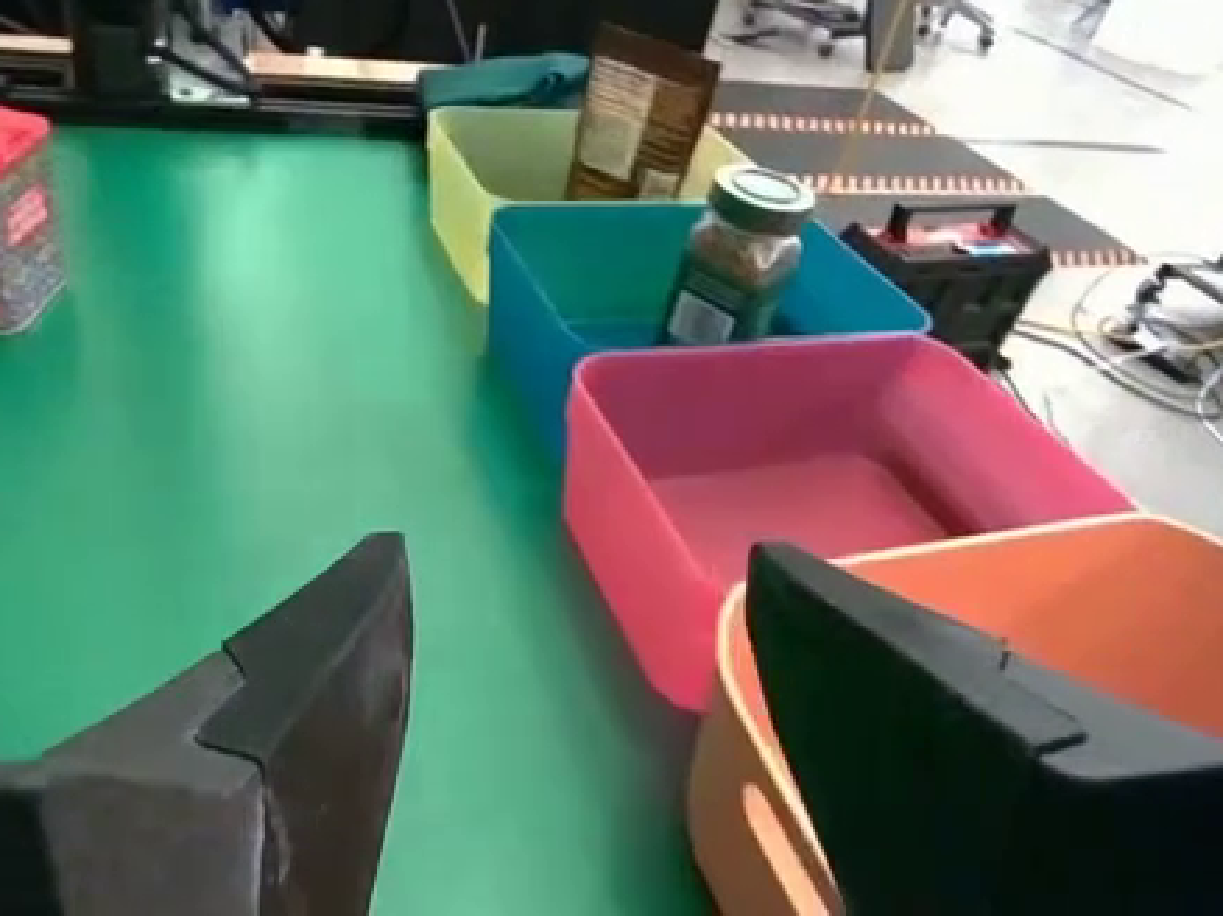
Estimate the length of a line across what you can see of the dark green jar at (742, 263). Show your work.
True size: about 4.7 cm
Endpoints: (688, 246), (789, 279)
Apparent size = sqrt((789 - 688)^2 + (279 - 246)^2) = 106 px
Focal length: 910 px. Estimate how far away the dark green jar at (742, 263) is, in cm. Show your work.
Distance = focal length * true size / apparent size = 910 * 4.7 / 106 = 40.3 cm
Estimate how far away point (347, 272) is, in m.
0.496
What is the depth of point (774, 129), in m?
3.331
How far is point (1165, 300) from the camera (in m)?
2.679
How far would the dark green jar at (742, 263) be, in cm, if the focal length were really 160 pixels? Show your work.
Distance = focal length * true size / apparent size = 160 * 4.7 / 106 = 7.1 cm
